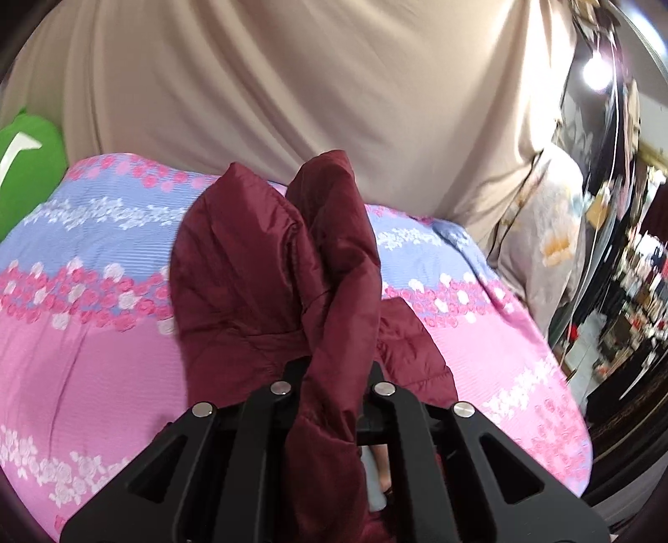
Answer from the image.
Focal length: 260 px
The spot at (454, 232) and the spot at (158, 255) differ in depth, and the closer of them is the spot at (158, 255).
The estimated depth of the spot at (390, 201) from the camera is 677 mm.
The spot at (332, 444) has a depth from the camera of 61 mm.
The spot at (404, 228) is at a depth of 664 mm.
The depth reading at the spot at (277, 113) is 424 mm.
